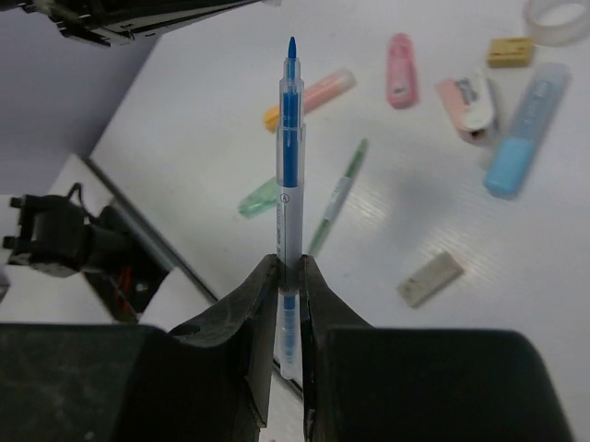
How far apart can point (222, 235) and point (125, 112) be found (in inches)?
14.14

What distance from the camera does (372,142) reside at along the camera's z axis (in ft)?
1.217

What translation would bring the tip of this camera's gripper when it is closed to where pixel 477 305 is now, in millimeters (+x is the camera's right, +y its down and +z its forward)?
(143, 50, 135)

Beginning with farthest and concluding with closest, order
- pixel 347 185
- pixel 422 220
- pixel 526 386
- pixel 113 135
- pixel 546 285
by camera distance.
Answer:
pixel 113 135 → pixel 347 185 → pixel 422 220 → pixel 546 285 → pixel 526 386

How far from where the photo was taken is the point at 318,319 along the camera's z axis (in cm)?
8.2

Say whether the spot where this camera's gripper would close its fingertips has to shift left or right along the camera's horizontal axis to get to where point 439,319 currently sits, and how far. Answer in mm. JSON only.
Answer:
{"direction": "right", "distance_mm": 117}

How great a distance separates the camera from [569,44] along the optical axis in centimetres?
30.2

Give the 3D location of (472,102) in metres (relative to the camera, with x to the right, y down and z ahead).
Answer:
(0.144, -0.099, 0.306)

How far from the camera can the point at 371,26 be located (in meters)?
0.413

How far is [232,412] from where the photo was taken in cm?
6.0

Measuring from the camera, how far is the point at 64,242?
0.418 m

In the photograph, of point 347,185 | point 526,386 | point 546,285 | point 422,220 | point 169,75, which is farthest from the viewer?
point 169,75

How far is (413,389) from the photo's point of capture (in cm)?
3.1

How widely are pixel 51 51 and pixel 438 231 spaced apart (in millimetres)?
662

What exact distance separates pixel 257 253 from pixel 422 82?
0.250 meters

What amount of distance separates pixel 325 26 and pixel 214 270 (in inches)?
13.05

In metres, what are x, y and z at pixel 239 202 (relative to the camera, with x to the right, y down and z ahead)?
(-0.078, -0.020, 0.442)

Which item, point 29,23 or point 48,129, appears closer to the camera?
point 29,23

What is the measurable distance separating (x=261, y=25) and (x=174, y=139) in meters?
0.208

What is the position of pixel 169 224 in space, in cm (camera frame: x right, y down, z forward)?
(-18.4, 0.8, 49.7)

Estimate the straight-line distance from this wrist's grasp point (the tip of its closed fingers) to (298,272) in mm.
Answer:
28

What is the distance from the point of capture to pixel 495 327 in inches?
10.80

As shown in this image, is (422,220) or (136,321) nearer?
(422,220)

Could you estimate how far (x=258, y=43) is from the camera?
19.83 inches

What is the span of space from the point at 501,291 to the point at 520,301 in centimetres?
1.4

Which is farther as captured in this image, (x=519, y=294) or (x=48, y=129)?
(x=48, y=129)

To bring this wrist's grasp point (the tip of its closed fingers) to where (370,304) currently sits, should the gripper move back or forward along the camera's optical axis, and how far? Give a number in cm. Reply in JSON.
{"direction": "forward", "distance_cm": 17.8}
